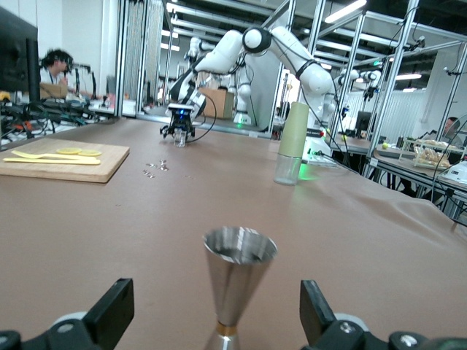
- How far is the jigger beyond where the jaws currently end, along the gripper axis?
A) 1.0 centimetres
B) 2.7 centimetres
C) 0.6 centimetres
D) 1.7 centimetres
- B
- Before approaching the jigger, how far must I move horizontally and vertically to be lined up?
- Right 1.4 centimetres, then up 0.9 centimetres.
